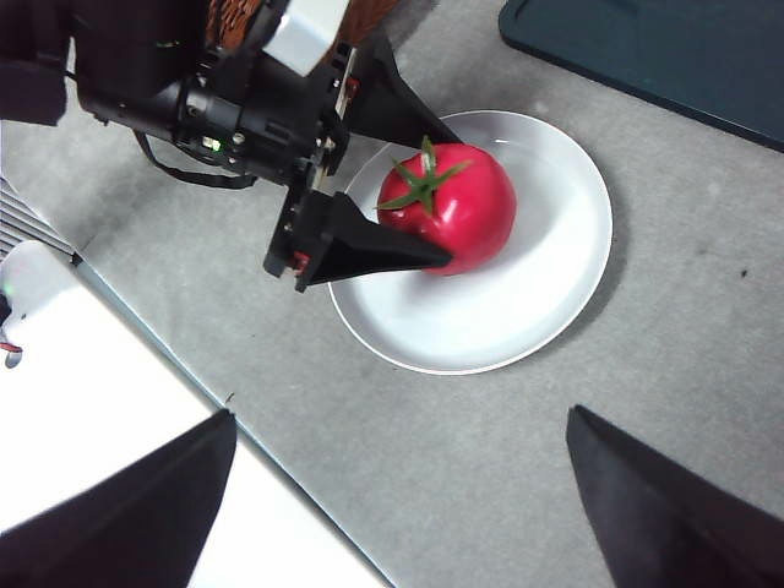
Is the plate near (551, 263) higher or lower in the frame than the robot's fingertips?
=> Higher
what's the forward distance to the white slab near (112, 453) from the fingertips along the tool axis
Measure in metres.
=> Roughly 0.226 metres
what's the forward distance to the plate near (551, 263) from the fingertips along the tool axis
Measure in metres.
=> Roughly 0.218 metres
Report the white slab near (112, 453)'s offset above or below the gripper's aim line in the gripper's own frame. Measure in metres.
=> Down 0.181 metres
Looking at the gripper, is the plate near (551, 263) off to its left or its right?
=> Right
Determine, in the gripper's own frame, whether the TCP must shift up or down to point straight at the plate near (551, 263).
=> Down
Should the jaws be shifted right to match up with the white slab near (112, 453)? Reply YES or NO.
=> NO
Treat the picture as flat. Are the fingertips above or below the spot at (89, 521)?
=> Above
